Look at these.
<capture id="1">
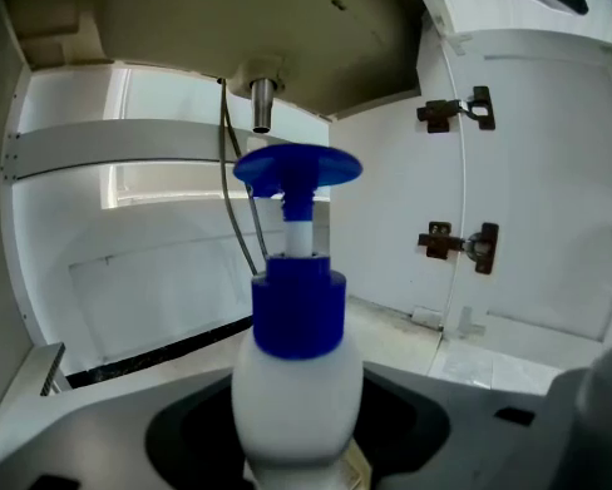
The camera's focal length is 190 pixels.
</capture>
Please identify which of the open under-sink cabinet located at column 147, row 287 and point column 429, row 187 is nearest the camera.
Point column 429, row 187 is closest.
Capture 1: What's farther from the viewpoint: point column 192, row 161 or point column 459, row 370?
Looks like point column 192, row 161.
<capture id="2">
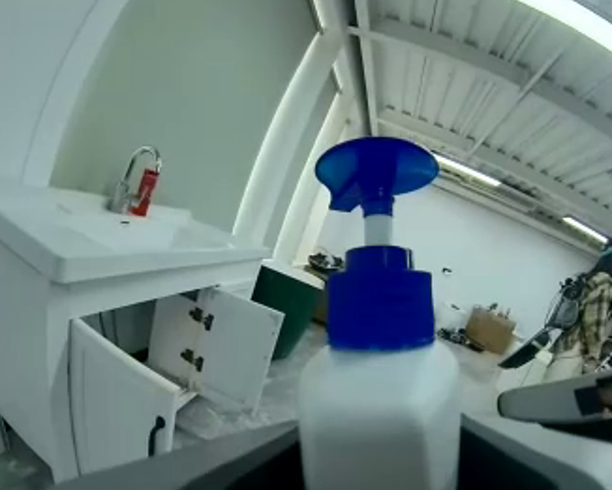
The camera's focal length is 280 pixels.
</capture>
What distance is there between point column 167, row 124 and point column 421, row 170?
Straight line: 151.5 centimetres.
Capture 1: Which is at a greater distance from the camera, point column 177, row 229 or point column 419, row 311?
My answer is point column 177, row 229.
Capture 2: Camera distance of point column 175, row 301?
111.1 centimetres or so.
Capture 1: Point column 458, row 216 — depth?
Roughly 21.0 centimetres.
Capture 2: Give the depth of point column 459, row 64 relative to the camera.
Its depth is about 204.7 centimetres.
